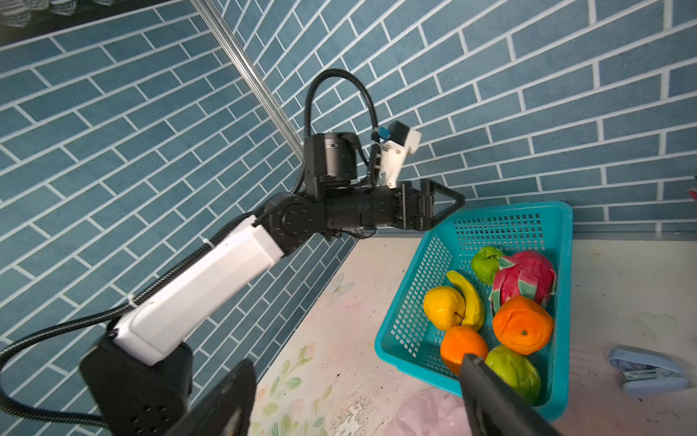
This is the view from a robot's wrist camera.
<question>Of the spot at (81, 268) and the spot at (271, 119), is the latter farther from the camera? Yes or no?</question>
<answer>Yes.</answer>
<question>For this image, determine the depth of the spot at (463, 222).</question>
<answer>57.4cm.</answer>
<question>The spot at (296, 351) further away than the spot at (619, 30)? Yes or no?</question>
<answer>Yes.</answer>
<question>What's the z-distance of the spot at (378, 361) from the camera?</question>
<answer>53.3cm.</answer>
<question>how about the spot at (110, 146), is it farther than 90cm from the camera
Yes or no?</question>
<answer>No.</answer>
